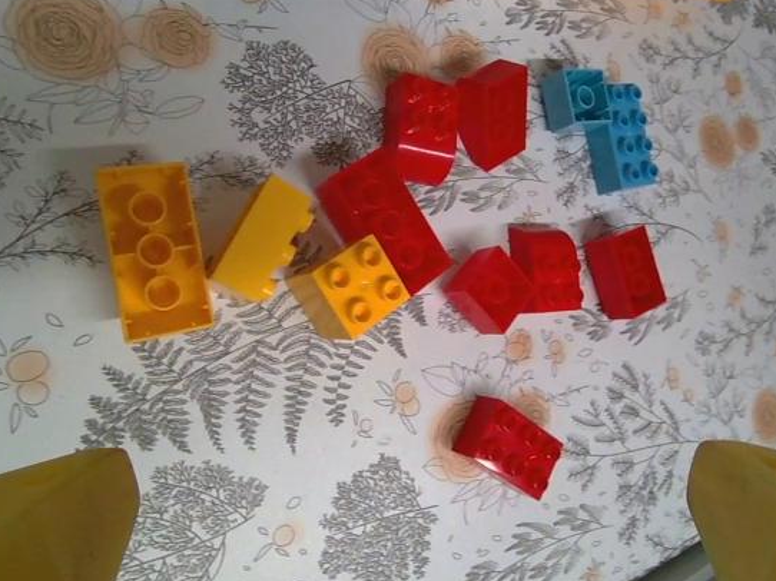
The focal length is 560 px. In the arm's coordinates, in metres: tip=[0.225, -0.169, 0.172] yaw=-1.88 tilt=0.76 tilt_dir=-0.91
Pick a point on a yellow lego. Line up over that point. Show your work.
Yellow lego: pixel (146, 206)
Where the gripper would land: (229, 400)
Offset right in the picture ≈ -0.036 m
Offset up in the picture ≈ 0.074 m
Picture right, in the arm's axes = (cos(yaw), sin(yaw)) = (cos(-1.88), sin(-1.88)) = (-0.304, -0.953)
Picture up, in the arm's axes = (-sin(yaw), cos(yaw)) = (0.953, -0.304)
Move = offset right · picture right + offset up · picture up = -0.036 · (-0.304, -0.953) + 0.074 · (0.953, -0.304) = (0.081, 0.012) m
Goal = tip + move = (0.225, -0.169) + (0.081, 0.012) = (0.306, -0.157) m
Distance to move = √(0.081² + 0.012²) = 0.082 m
Lined up to begin with (within 0.02 m)? 0.082 ≥ 0.02, so no
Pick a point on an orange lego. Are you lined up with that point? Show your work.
Orange lego: pixel (258, 249)
Where the gripper would land: (229, 400)
Offset right in the picture ≈ 0.002 m
Offset up in the picture ≈ 0.058 m
Picture right, in the arm's axes = (cos(yaw), sin(yaw)) = (cos(-1.88), sin(-1.88)) = (-0.304, -0.953)
Picture up, in the arm's axes = (-sin(yaw), cos(yaw)) = (0.953, -0.304)
Move = offset right · picture right + offset up · picture up = 0.002 · (-0.304, -0.953) + 0.058 · (0.953, -0.304) = (0.055, -0.020) m
Goal = tip + move = (0.225, -0.169) + (0.055, -0.020) = (0.280, -0.189) m
Distance to move = √(0.055² + (-0.020)²) = 0.059 m
Lined up (within 0.02 m)? 0.059 ≥ 0.02, so no
